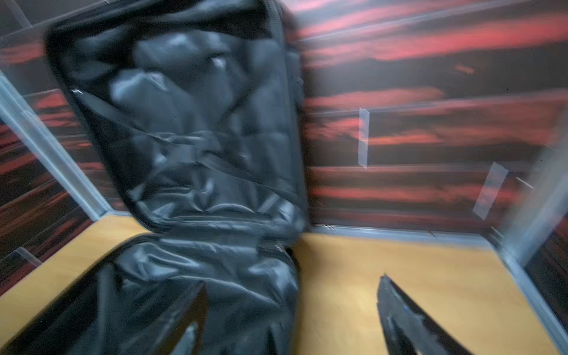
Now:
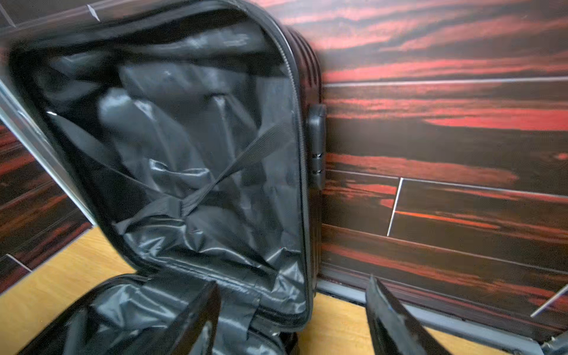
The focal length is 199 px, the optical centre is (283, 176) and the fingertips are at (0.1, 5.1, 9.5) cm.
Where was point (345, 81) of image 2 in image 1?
[313, 35]
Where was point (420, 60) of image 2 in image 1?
[363, 10]
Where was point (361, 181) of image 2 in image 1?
[335, 119]
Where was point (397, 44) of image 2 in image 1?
[347, 0]
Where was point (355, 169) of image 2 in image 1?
[329, 109]
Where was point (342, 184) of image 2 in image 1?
[320, 125]
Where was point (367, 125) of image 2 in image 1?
[333, 69]
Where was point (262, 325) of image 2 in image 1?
[268, 244]
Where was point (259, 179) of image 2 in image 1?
[254, 130]
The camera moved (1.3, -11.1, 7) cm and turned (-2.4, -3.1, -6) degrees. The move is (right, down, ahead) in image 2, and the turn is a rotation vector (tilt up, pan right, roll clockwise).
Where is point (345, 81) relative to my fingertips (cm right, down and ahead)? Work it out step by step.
Match in image 1: (313, 35)
Lens distortion: small, but non-square pixels can throw off triangulation
Estimated depth ≈ 23.7 cm
Right of the camera ≈ 7.4 cm
Down from the camera ≈ -10.6 cm
Offset = (right, down, depth) - fingertips = (7.4, -10.6, 23.7) - (0.1, 5.1, 9.5) = (7.3, -15.7, 14.2) cm
Would closing now pinch that exact spot? no
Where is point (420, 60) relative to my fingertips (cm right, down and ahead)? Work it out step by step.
Match in image 1: (363, 10)
Lens distortion: small, but non-square pixels can throw off triangulation
Estimated depth ≈ 20.2 cm
Right of the camera ≈ 13.9 cm
Down from the camera ≈ -11.0 cm
Offset = (right, down, depth) - fingertips = (13.9, -11.0, 20.2) - (0.1, 5.1, 9.5) = (13.8, -16.1, 10.7) cm
Would closing now pinch that exact spot? no
